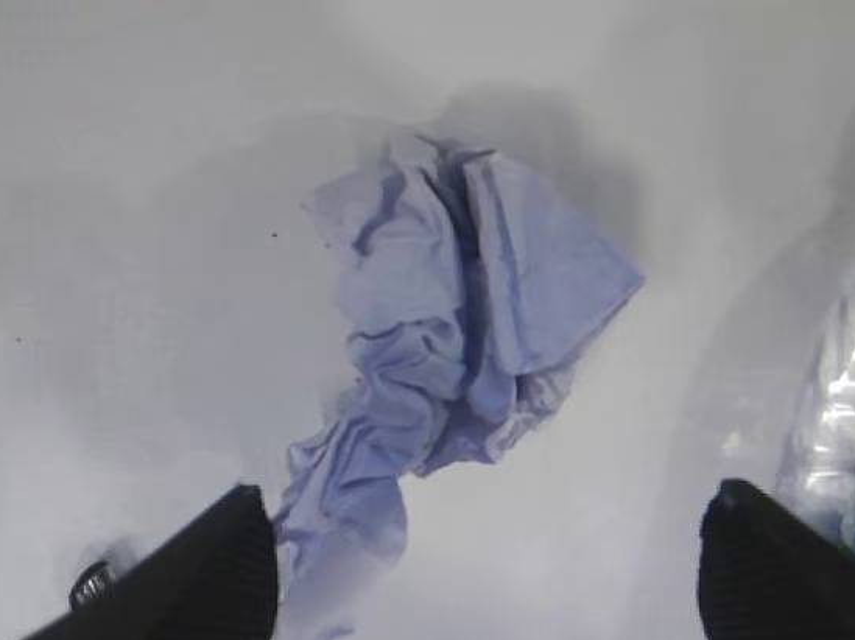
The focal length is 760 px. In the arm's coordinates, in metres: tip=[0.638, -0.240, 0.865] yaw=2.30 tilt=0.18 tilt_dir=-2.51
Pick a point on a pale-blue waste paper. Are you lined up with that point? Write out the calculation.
Pale-blue waste paper: pixel (477, 288)
Where the gripper would land: (479, 436)
Offset right in the image ≈ -0.001 m
Offset up in the image ≈ 0.029 m
Image right, in the arm's axes = (cos(yaw), sin(yaw)) = (cos(2.30), sin(2.30)) = (-0.666, 0.746)
Image up, in the arm's axes = (-sin(yaw), cos(yaw)) = (-0.746, -0.666)
Move = offset right × image right + offset up × image up = -0.001 × (-0.666, 0.746) + 0.029 × (-0.746, -0.666) = (-0.021, -0.020) m
New position = tip + move = (0.638, -0.240) + (-0.021, -0.020) = (0.617, -0.260) m
Distance to move = √((-0.021)² + (-0.020)²) = 0.029 m
Lined up (within 0.02 m)? 0.029 ≥ 0.02, so no
